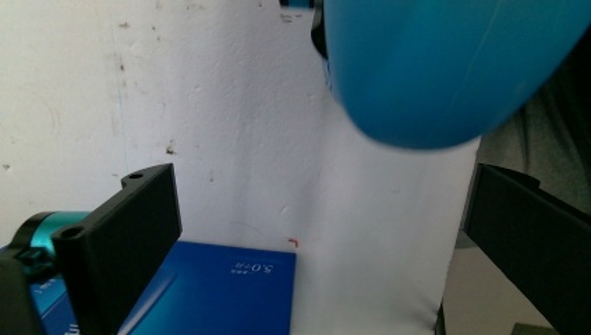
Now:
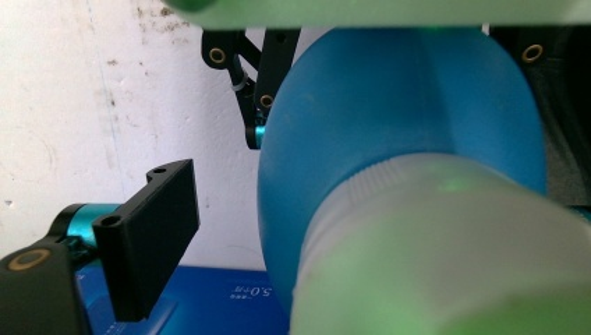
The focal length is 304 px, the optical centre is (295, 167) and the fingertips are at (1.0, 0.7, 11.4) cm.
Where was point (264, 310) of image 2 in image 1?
[265, 285]
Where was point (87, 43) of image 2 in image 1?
[99, 5]
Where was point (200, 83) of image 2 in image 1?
[212, 51]
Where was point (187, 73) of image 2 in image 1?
[200, 40]
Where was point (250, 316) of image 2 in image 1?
[250, 290]
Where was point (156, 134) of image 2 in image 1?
[164, 102]
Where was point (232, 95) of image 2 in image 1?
[244, 66]
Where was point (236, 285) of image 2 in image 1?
[236, 261]
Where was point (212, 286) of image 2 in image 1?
[212, 261]
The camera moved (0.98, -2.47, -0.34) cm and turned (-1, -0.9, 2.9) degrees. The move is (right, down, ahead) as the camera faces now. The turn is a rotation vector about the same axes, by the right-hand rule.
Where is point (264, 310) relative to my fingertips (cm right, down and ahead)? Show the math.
In image 1: (265, 285)
Lens distortion: small
Without the rotation = (265, 285) rotated by (1, 0.9, -2.9) degrees = (276, 280)
Shift in y = 280 − 310 = -30 px
Pixels from centre = 280 − 167 = 113 px
Depth = (focal length × move down − pixels from centre × move ahead) ÷ shift = (304 × (-2.47) − 113 × (-0.34)) ÷ (-30) = (-750.88 − (-38.42)) ÷ (-30) = -712.46 ÷ (-30) = 23.7 cm
Right of the camera = (x − centre x) × depth ÷ focal length = (264 − 295) × 23.7 ÷ 304 = -2.4 cm
Down from the camera = (y − centre y) × depth ÷ focal length = (310 − 167) × 23.7 ÷ 304 = 11.1 cm
Offset = (right, down, depth) − fingertips = (-2.4, 11.1, 23.7) − (1.0, 0.7, 11.4) = (-3.4, 10.4, 12.3) cm
Would the fingertips close on that exact spot? no
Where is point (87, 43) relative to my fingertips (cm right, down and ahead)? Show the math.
In image 1: (99, 5)
Lens distortion: small
Without the rotation = (99, 5) rotated by (1, 0.9, -2.9) degrees = (96, 10)
Shift in y = 10 − 43 = -33 px
Pixels from centre = 10 − 167 = -157 px
Depth = (focal length × move down − pixels from centre × move ahead) ÷ shift = (304 × (-2.47) − (-157) × (-0.34)) ÷ (-33) = (-750.88 − 53.38) ÷ (-33) = -804.26 ÷ (-33) = 24.4 cm
Right of the camera ≈ -17.0 cm
Down from the camera ≈ -10.1 cm
Offset = (right, down, depth) − fingertips = (-17.0, -10.1, 24.4) − (1.0, 0.7, 11.4) = (-18.0, -10.8, 13.0) cm
Would the fingertips close on that exact spot? no
